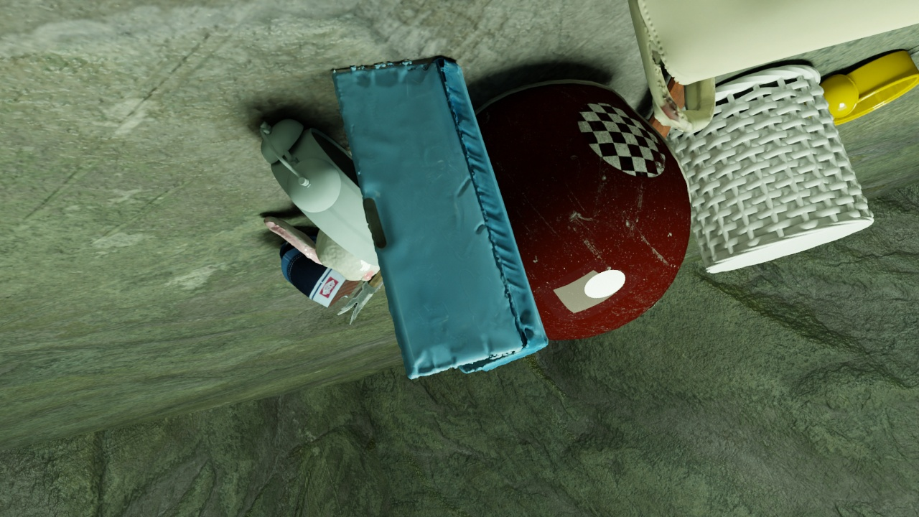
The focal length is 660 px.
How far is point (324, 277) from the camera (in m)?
0.815
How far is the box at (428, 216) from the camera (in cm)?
48.9
